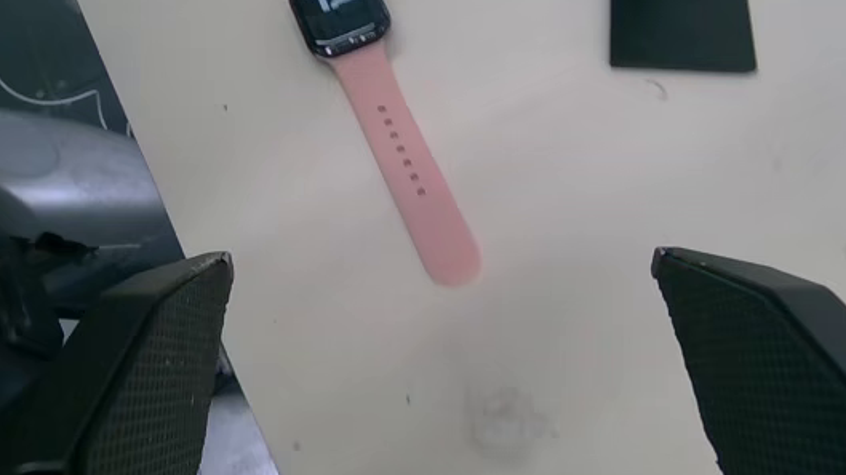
So how far away from us is the pale pink strap near (442, 239) in this picture, in metres?
0.22 m
Using depth, how far is the pale pink strap near (442, 239) from the watch near (336, 0), in metres?
0.10 m
Determine the physical width of the pale pink strap near (442, 239). Report lengths in metres.
0.02 m
